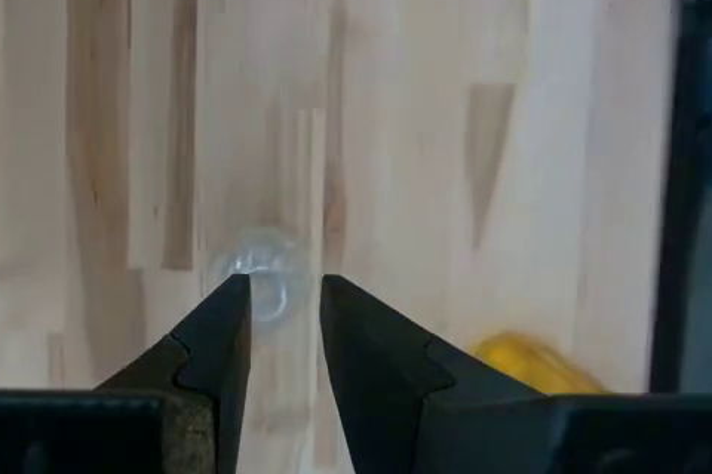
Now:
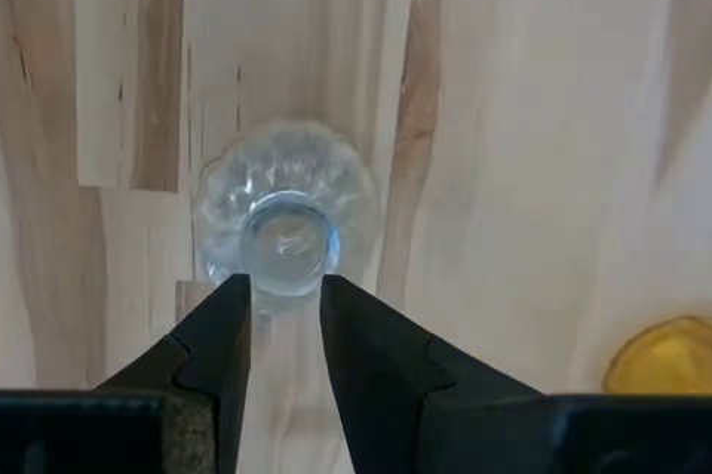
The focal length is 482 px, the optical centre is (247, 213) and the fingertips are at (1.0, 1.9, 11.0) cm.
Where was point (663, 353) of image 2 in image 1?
[494, 356]
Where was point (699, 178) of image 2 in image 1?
[498, 244]
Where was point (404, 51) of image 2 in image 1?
[323, 181]
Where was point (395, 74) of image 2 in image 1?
[319, 195]
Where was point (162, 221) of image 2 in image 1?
[181, 290]
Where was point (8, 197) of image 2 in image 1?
[81, 277]
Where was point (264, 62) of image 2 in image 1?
[242, 189]
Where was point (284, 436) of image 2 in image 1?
[266, 436]
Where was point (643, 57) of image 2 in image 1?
[456, 176]
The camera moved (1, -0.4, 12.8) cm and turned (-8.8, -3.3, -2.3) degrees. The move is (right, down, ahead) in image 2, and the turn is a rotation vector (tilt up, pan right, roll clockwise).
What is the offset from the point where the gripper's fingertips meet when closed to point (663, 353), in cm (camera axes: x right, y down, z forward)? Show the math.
Match in image 1: (494, 356)
Lens distortion: small
With the camera's turn undone = (494, 356) rotated by (8.8, 3.3, 2.3) degrees = (516, 292)
Shift in x = 516 - 663 = -147 px
Pixels from centre = 516 - 247 = 269 px
Depth = (focal length * move right - pixels from centre * move ahead) / shift = (482 * 1 - 269 * 12.8) / (-147) = (482 - 3443.2) / (-147) = -2961.2 / (-147) = 20.1 cm
Right of the camera ≈ 17.6 cm
Down from the camera ≈ 5.9 cm
Offset = (right, down, depth) - fingertips = (17.6, 5.9, 20.1) - (1.0, 1.9, 11.0) = (16.6, 4.0, 9.1) cm
Between the fingers? no
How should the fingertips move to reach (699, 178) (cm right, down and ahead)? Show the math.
Match in image 1: (498, 244)
Lens distortion: small
With the camera's turn undone = (498, 244) rotated by (8.8, 3.3, 2.3) degrees = (535, 181)
Shift in x = 535 - 699 = -164 px
Pixels from centre = 535 - 247 = 288 px
Depth = (focal length * move right - pixels from centre * move ahead) / shift = (482 * 1 - 288 * 12.8) / (-164) = (482 - 3686.4) / (-164) = -3204.4 / (-164) = 19.5 cm
Right of the camera ≈ 18.5 cm
Down from the camera ≈ -1.4 cm
Offset = (right, down, depth) - fingertips = (18.5, -1.4, 19.5) - (1.0, 1.9, 11.0) = (17.5, -3.3, 8.5) cm
Between the fingers? no
